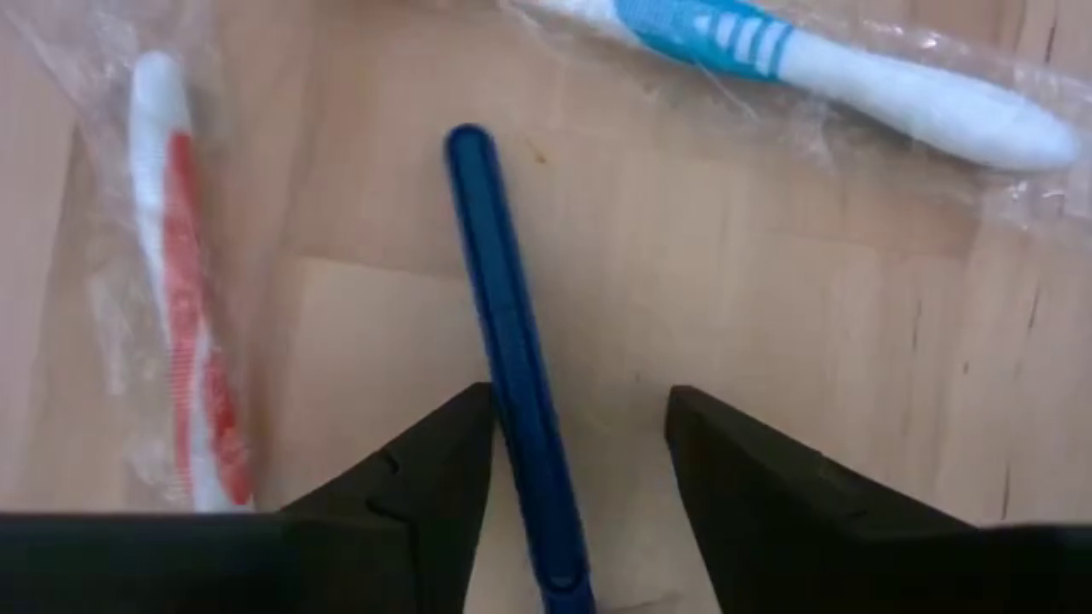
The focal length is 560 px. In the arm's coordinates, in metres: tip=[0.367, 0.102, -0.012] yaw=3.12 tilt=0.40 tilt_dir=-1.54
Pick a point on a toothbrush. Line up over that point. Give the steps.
Toothbrush: pixel (961, 113)
Going straight down, the gripper lands at: (594, 403)
Offset right in the image ≈ 0.065 m
Offset up in the image ≈ 0.053 m
Image right, in the arm's axes = (cos(yaw), sin(yaw)) = (cos(3.12), sin(3.12)) = (-1.000, 0.022)
Image up, in the arm's axes = (-sin(yaw), cos(yaw)) = (-0.022, -1.000)
Move = offset right × image right + offset up × image up = 0.065 × (-1.000, 0.022) + 0.053 × (-0.022, -1.000) = (-0.066, -0.052) m
Target = tip + move = (0.367, 0.102) + (-0.066, -0.052) = (0.301, 0.050) m
Distance to move = √((-0.066)² + (-0.052)²) = 0.084 m
Lined up before the move (within 0.02 m)? 0.084 ≥ 0.02, so no
